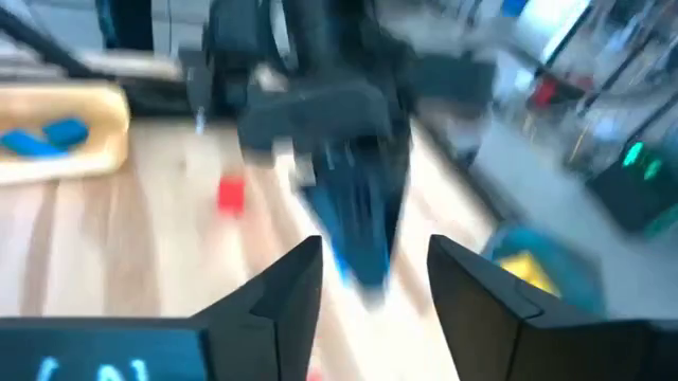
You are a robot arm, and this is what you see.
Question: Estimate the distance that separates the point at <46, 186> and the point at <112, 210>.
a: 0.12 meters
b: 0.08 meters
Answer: b

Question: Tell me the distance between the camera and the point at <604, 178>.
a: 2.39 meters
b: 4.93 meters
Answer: a

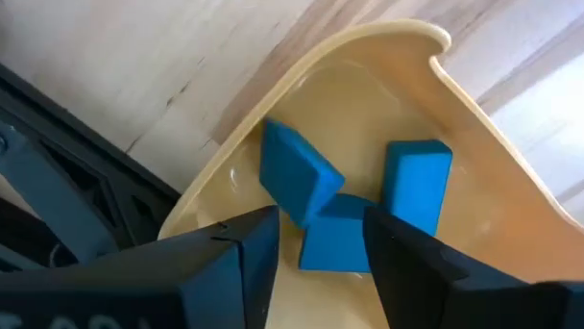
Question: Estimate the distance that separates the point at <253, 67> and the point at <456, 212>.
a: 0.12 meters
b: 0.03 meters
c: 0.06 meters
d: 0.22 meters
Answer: a

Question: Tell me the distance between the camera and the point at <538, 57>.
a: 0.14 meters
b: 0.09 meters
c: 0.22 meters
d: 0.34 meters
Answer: a

